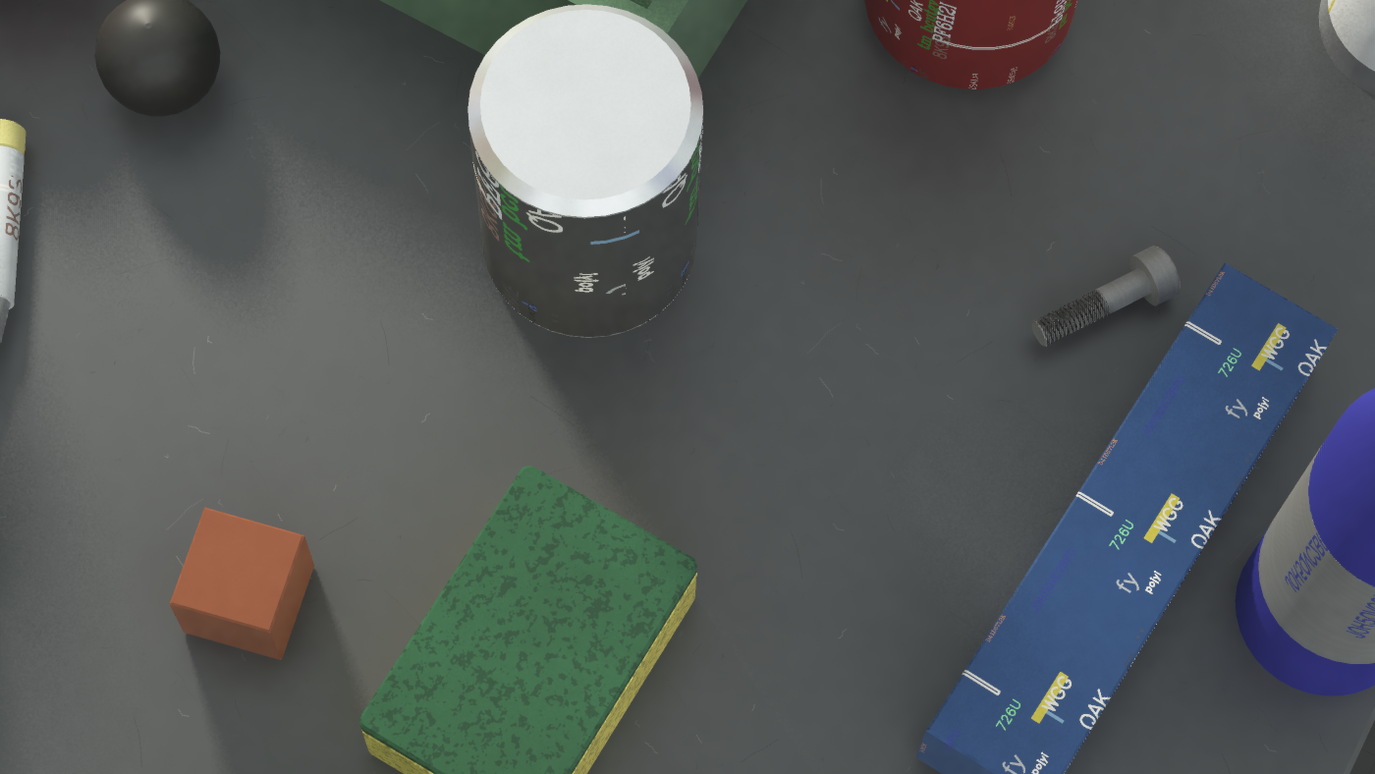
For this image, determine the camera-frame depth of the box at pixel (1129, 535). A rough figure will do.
97 cm
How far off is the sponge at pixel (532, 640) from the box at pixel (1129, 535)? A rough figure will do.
20 cm
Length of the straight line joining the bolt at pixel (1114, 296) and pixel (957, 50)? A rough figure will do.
10 cm
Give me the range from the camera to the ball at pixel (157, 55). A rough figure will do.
102 cm
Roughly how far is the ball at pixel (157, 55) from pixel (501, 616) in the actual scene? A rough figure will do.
23 cm
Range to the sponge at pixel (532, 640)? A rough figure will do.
95 cm
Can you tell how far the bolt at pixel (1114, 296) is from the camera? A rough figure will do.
102 cm
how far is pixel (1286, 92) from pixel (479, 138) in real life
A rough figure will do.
31 cm
